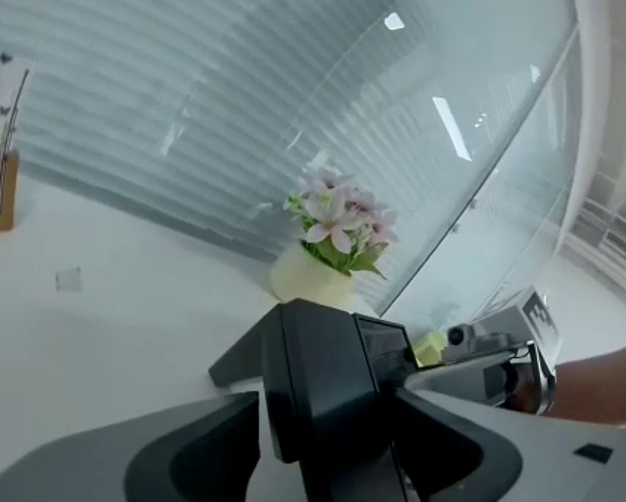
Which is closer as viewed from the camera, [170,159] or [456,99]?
[170,159]

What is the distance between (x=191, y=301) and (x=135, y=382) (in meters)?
0.111

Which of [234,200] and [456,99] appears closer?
[234,200]

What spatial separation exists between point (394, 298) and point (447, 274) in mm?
282

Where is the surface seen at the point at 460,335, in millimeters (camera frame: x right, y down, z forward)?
(148, 82, 185)

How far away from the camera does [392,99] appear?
0.370 m

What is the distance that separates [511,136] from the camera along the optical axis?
0.546 m

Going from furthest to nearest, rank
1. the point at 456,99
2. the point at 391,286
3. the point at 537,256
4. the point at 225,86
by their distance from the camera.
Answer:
the point at 537,256, the point at 391,286, the point at 456,99, the point at 225,86

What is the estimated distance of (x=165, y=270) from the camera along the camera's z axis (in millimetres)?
234

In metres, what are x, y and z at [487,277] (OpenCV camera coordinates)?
(0.987, 0.126, 1.050)

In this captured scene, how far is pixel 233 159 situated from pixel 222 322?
23.4 cm

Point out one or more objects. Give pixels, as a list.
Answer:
- telephone (330, 348)

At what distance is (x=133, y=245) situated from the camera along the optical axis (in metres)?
0.232

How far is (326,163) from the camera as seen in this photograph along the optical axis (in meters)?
0.387

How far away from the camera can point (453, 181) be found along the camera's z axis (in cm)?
53.9

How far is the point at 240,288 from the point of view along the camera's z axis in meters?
0.300

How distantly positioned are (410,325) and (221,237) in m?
0.778

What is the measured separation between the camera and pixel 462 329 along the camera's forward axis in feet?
0.606
